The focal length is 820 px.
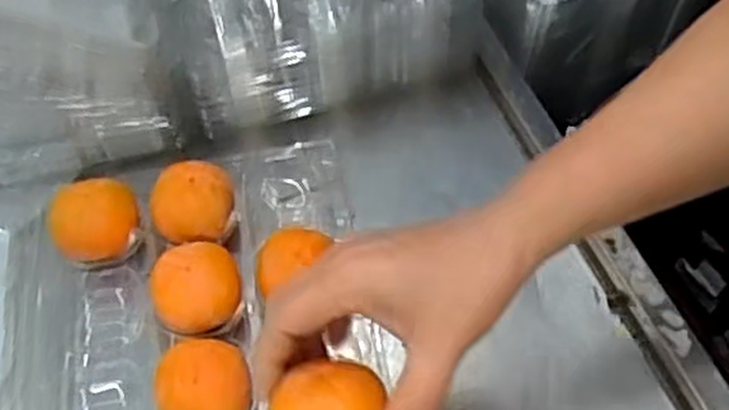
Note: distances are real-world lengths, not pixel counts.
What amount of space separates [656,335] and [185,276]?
0.904ft

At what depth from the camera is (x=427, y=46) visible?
571 millimetres

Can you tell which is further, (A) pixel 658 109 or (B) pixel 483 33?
(B) pixel 483 33

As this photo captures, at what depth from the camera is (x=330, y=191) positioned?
1.858ft

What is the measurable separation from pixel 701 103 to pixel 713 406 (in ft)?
0.606

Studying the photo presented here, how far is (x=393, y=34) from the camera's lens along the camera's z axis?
21.80 inches

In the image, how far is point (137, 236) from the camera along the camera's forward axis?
1.690 ft

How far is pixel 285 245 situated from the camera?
0.495m

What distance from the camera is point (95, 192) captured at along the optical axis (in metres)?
0.519

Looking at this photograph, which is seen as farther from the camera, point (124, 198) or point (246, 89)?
point (246, 89)

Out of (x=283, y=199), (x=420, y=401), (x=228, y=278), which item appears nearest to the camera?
(x=420, y=401)

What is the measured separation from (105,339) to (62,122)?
0.480 feet

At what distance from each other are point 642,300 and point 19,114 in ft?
1.323

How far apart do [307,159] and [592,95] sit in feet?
1.224

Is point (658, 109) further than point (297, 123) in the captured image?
No

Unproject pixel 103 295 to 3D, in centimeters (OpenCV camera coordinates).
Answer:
(-16.6, 5.7, 51.9)

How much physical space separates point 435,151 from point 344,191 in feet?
0.241

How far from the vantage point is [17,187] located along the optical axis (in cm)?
55.8

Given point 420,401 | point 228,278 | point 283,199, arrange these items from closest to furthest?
1. point 420,401
2. point 228,278
3. point 283,199

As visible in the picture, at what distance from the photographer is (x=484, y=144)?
59.1cm

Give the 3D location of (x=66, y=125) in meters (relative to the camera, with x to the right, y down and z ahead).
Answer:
(-0.198, -0.053, 0.541)

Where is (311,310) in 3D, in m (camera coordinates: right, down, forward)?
(-0.023, 0.046, 0.360)

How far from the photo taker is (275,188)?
565mm
